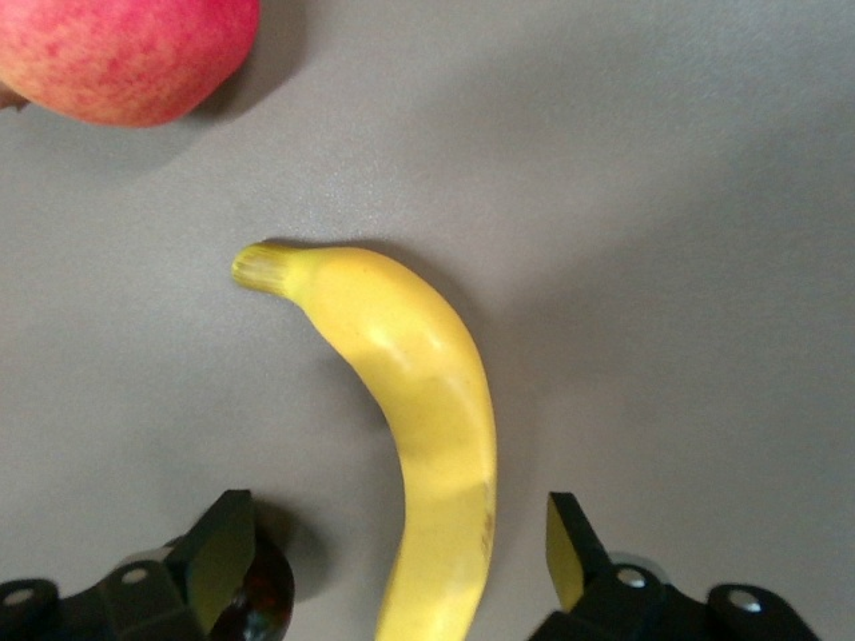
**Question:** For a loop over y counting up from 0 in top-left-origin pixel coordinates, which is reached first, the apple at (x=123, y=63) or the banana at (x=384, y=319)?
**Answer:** The apple.

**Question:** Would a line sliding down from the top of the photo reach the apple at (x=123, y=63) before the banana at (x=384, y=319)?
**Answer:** Yes.

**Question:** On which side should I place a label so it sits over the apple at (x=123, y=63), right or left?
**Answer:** Left.

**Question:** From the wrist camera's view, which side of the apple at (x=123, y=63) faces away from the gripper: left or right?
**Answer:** Left.

